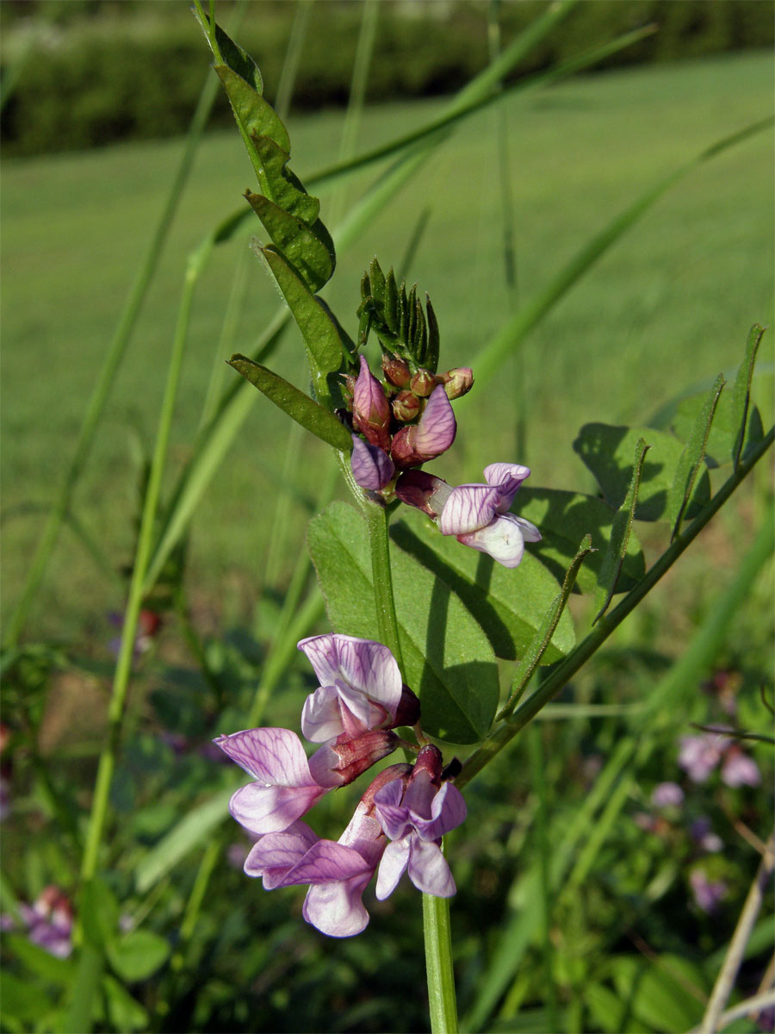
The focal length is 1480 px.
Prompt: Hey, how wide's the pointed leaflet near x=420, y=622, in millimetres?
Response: I'd estimate 12 millimetres.

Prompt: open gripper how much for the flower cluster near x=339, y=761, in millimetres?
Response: 18 millimetres or so.

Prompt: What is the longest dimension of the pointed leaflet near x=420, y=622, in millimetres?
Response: Somewhere around 25 millimetres.

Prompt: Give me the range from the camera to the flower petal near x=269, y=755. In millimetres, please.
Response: The depth is 120 millimetres.

